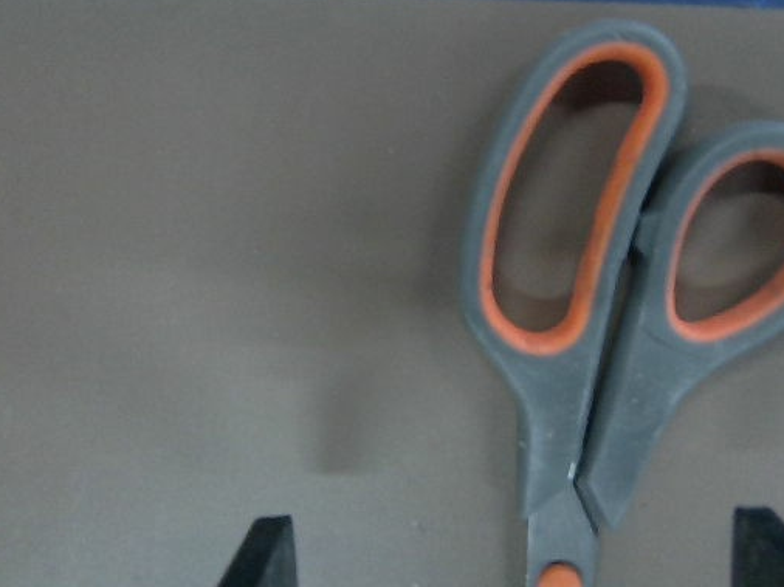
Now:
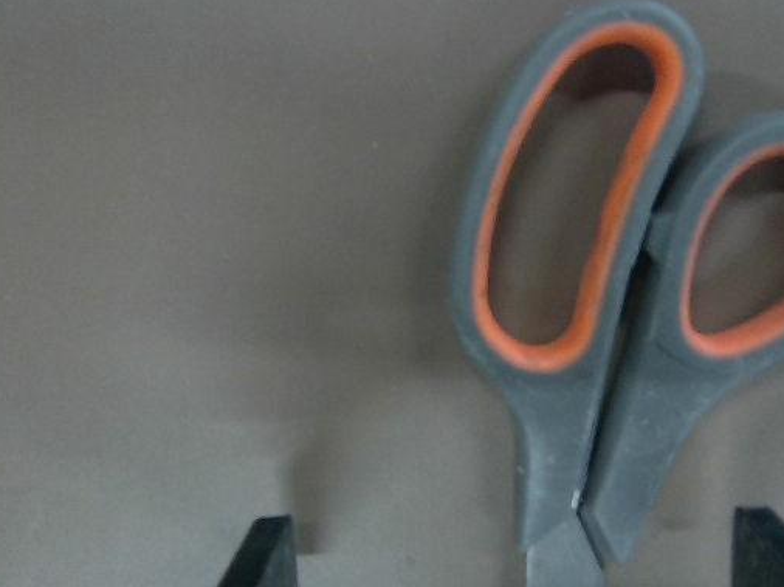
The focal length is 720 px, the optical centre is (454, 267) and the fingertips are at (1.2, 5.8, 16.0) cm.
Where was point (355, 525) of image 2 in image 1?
[369, 494]
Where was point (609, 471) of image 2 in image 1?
[602, 445]
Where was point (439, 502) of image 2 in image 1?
[447, 474]
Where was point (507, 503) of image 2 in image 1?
[510, 474]
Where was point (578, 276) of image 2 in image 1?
[575, 269]
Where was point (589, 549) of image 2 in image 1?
[584, 515]
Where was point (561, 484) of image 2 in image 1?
[559, 456]
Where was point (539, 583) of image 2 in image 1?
[539, 548]
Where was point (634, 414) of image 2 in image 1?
[625, 394]
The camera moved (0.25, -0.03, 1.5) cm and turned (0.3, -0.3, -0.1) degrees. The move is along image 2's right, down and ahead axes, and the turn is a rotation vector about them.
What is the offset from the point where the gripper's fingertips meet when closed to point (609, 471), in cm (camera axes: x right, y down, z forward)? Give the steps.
Match in image 1: (602, 445)
Lens distortion: small
Corrected for the turn = (602, 445) rotated by (-0.3, 0.3, 0.1) degrees = (606, 449)
Disparity in y = 449 − 471 = -22 px
Pixels from centre = 449 − 267 = 182 px
Depth = (focal length × move down − pixels from centre × move ahead) ÷ disparity = (720 × (-0.03) − 182 × 1.5) ÷ (-22) = (-21.6 − 273) ÷ (-22) = -294.6 ÷ (-22) = 13.4 cm
Right of the camera = (x − centre x) × depth ÷ focal length = (609 − 454) × 13.4 ÷ 720 = 2.9 cm
Down from the camera = (y − centre y) × depth ÷ focal length = (471 − 267) × 13.4 ÷ 720 = 3.8 cm
From the fingertips = (right, down, depth) − fingertips = (2.9, 3.8, 13.4) − (1.2, 5.8, 16.0) = (1.7, -2.0, -2.6) cm
Would closing now pinch that exact spot? no
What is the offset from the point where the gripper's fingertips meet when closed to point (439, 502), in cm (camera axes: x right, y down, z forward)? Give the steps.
Match in image 1: (447, 474)
Lens distortion: small
Corrected for the turn = (447, 474) rotated by (-0.3, 0.3, 0.1) degrees = (450, 478)
Disparity in y = 478 − 502 = -24 px
Pixels from centre = 478 − 267 = 211 px
Depth = (focal length × move down − pixels from centre × move ahead) ÷ disparity = (720 × (-0.03) − 211 × 1.5) ÷ (-24) = (-21.6 − 316.5) ÷ (-24) = -338.1 ÷ (-24) = 14.1 cm
Right of the camera = (x − centre x) × depth ÷ focal length = (439 − 454) × 14.1 ÷ 720 = -0.3 cm
Down from the camera = (y − centre y) × depth ÷ focal length = (502 − 267) × 14.1 ÷ 720 = 4.6 cm
From the fingertips = (right, down, depth) − fingertips = (-0.3, 4.6, 14.1) − (1.2, 5.8, 16.0) = (-1.5, -1.2, -1.9) cm
Would closing now pinch that exact spot? maybe
